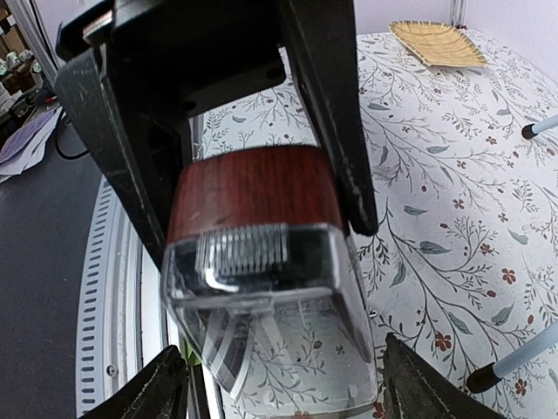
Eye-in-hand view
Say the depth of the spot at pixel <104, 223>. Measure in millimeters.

335 mm

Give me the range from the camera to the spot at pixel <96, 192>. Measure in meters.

0.374 m

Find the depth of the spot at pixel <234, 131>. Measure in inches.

15.9 in

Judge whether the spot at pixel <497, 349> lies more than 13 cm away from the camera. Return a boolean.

True

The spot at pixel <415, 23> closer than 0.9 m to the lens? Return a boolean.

True

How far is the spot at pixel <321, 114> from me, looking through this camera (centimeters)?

6.9 cm

